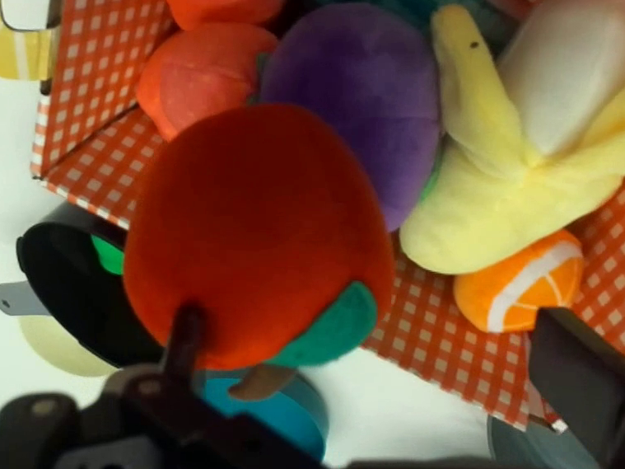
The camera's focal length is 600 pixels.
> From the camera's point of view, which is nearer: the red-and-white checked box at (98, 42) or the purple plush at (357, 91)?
purple plush
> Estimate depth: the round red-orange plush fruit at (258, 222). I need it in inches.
6.0
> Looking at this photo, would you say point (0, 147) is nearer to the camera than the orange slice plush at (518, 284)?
No
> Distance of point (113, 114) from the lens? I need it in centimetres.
29.8
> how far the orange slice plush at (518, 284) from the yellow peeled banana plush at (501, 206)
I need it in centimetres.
5.4
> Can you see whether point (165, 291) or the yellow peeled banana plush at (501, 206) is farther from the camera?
yellow peeled banana plush at (501, 206)
